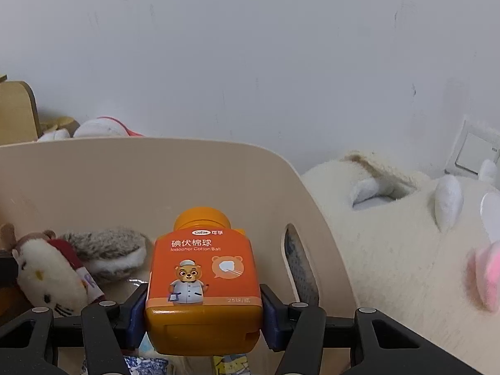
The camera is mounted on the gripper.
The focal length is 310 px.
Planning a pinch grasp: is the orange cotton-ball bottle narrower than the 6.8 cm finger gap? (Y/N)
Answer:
Y.
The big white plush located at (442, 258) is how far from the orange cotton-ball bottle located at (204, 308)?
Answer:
15.0 cm.
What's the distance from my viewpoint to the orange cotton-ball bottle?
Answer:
11.1 cm.
